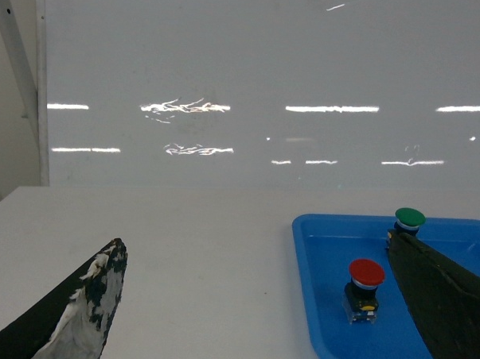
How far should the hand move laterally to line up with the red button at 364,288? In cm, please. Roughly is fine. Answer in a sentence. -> My estimate is 14 centimeters to the right.
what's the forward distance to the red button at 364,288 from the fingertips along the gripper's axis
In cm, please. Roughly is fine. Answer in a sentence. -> It's 16 centimeters.
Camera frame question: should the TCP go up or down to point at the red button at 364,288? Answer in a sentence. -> It has to go down to point at the red button at 364,288.
